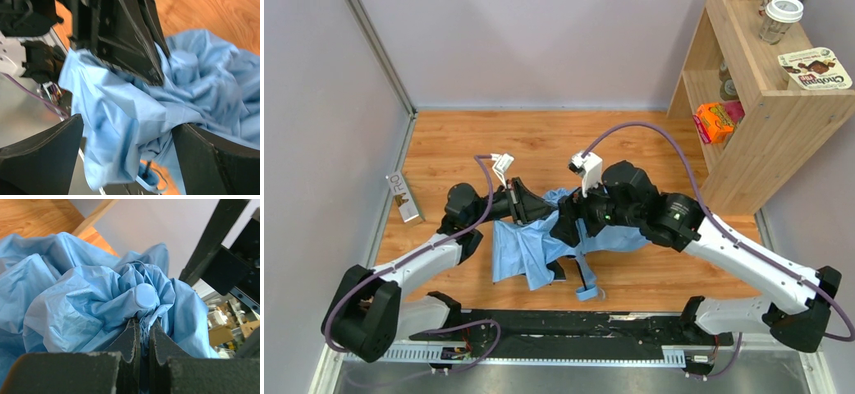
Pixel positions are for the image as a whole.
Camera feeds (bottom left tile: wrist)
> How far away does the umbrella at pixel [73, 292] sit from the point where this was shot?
12 centimetres
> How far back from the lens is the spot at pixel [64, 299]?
12 centimetres
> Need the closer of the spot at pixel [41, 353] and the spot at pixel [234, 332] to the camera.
the spot at pixel [41, 353]
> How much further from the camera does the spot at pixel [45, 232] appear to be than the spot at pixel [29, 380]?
45 centimetres
